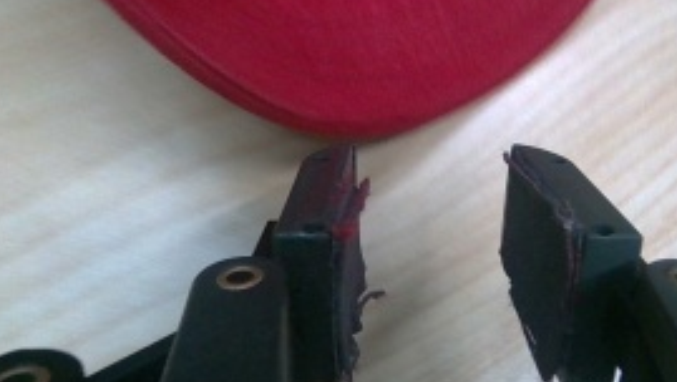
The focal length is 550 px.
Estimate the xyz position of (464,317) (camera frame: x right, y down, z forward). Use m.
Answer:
(0.030, 0.030, 0.129)

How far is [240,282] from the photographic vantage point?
0.248 ft

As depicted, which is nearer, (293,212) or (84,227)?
(293,212)

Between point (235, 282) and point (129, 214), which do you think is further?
point (129, 214)

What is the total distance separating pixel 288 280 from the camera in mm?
78

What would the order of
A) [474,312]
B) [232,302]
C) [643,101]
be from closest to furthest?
[232,302], [474,312], [643,101]

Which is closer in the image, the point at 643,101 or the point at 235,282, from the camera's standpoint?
the point at 235,282

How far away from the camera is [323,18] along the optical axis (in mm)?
151

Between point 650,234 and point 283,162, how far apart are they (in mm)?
97

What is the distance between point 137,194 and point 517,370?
10.2 cm

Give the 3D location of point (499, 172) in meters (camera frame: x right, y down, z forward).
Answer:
(0.043, -0.005, 0.142)

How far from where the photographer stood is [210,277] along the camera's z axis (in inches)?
2.90

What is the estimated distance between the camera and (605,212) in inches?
2.98

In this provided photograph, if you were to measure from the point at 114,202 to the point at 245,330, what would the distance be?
0.298 ft

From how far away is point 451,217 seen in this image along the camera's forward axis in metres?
0.138

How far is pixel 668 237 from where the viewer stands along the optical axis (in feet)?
0.440

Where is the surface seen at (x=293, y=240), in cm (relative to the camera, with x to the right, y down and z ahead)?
(-0.6, 0.7, 7.7)

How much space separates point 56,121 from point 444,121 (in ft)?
0.340

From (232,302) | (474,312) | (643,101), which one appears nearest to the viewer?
(232,302)

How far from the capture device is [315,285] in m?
0.078

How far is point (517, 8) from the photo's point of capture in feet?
0.507

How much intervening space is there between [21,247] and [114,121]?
38 millimetres
